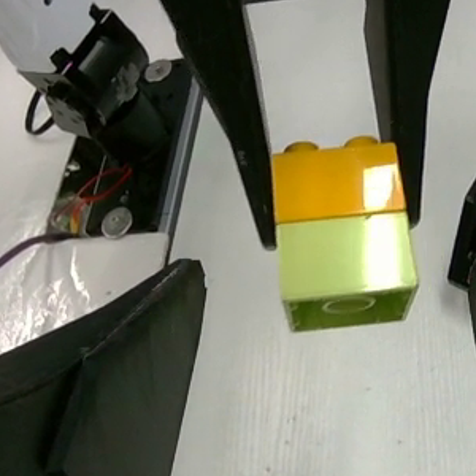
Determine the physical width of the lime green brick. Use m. 0.03 metres
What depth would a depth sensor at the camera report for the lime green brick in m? The depth is 0.14 metres.
